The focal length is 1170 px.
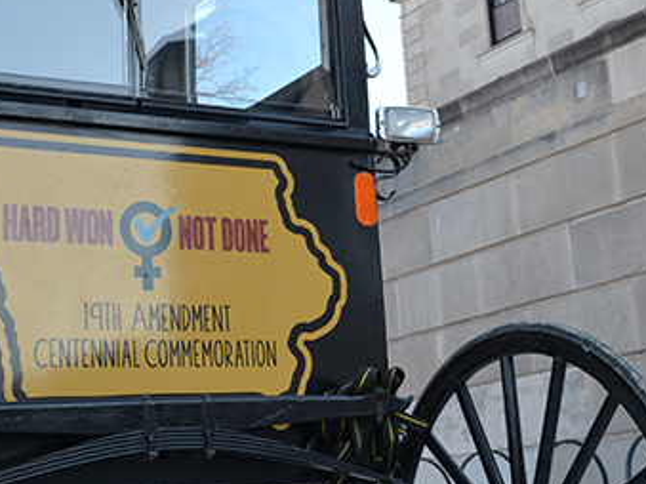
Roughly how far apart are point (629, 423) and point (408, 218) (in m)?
4.78

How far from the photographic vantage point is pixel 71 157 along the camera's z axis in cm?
370

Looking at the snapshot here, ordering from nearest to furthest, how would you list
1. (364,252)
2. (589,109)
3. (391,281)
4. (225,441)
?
(225,441)
(364,252)
(589,109)
(391,281)

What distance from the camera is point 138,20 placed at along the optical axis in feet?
13.0

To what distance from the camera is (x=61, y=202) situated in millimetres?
3667

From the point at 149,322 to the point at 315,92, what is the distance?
3.70ft

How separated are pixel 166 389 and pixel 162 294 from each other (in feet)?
0.99

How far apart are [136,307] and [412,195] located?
13103mm

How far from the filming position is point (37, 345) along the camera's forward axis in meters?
3.58

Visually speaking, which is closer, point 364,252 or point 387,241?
point 364,252

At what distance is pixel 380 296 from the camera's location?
4255 mm

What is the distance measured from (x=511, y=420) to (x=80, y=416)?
1.36 metres

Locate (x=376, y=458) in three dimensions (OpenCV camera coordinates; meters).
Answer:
(0.18, 0.73, 4.07)

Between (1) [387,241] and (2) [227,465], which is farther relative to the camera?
(1) [387,241]

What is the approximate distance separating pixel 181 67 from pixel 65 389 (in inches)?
46.6

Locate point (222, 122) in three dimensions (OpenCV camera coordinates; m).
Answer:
(-0.34, -0.41, 4.01)

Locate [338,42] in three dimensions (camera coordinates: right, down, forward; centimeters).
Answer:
(6, -76, 442)

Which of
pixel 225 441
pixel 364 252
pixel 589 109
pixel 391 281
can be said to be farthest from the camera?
pixel 391 281

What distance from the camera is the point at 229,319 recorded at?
12.9ft

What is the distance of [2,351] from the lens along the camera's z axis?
11.6 feet

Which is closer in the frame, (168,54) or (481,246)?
(168,54)

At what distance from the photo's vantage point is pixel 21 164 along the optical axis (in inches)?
142

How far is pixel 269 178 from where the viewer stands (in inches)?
161
